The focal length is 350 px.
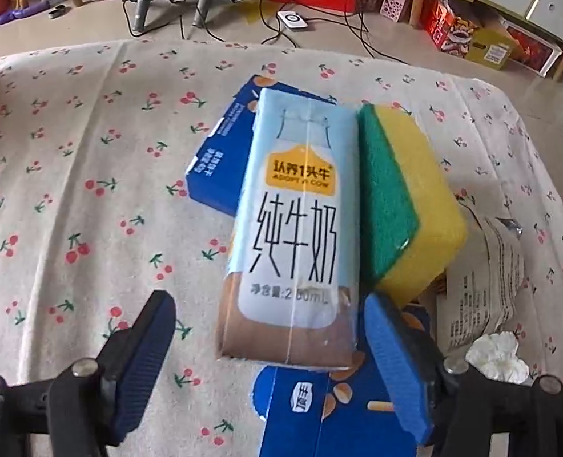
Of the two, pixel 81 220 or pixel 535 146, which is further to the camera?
pixel 535 146

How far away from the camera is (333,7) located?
91.1 cm

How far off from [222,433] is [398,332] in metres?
0.097

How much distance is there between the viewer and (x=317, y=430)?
0.127 m

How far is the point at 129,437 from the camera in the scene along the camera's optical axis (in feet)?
0.421

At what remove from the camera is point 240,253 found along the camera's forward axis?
0.117 meters

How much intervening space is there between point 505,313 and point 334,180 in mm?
131

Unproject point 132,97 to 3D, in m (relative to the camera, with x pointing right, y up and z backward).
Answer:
(-0.103, 0.090, -0.215)

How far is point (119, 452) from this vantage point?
12.4cm

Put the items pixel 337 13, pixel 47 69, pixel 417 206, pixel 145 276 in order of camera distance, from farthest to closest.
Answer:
pixel 337 13
pixel 47 69
pixel 145 276
pixel 417 206

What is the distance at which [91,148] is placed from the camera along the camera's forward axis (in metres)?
0.190

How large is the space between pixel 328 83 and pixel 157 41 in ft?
0.474

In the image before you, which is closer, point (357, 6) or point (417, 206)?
point (417, 206)

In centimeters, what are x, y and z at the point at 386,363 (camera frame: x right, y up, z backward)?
(3.1, -4.0, -9.4)

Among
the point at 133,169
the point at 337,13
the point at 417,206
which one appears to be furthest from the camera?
the point at 337,13

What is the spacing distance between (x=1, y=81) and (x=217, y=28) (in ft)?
2.317

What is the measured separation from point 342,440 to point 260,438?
38 millimetres

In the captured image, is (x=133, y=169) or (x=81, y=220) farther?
(x=133, y=169)

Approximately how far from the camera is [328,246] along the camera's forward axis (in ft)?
0.401

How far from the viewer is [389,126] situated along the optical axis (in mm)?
149

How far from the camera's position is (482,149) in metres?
0.243

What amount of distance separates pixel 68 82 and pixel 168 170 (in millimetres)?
122

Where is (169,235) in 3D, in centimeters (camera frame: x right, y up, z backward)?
(-5.8, -0.4, -17.8)
